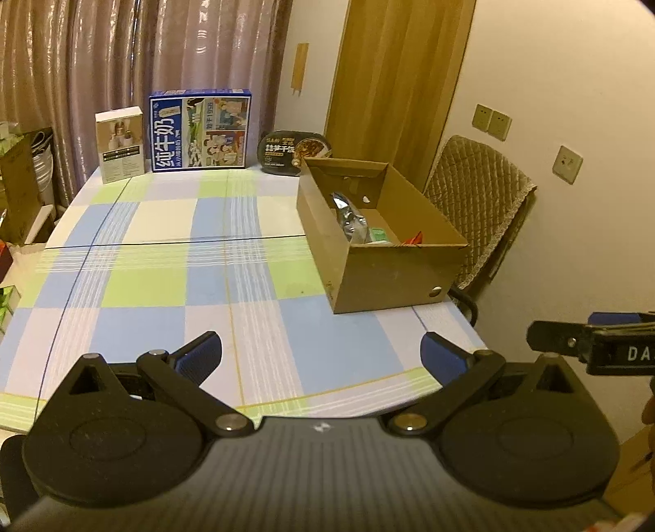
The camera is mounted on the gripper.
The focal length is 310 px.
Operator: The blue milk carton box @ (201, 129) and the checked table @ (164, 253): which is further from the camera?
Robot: the blue milk carton box
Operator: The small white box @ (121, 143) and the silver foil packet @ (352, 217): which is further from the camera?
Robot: the small white box
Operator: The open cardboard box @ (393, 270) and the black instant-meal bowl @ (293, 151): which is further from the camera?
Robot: the black instant-meal bowl
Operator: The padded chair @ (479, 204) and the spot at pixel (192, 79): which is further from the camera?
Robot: the spot at pixel (192, 79)
